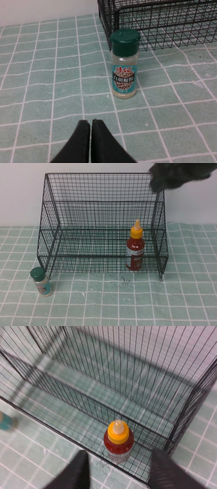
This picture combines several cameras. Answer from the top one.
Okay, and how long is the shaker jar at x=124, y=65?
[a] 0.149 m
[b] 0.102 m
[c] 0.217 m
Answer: b
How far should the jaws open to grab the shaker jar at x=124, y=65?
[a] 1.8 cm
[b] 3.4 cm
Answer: b
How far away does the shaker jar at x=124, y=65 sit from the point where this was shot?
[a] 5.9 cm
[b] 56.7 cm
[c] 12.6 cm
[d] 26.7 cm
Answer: d
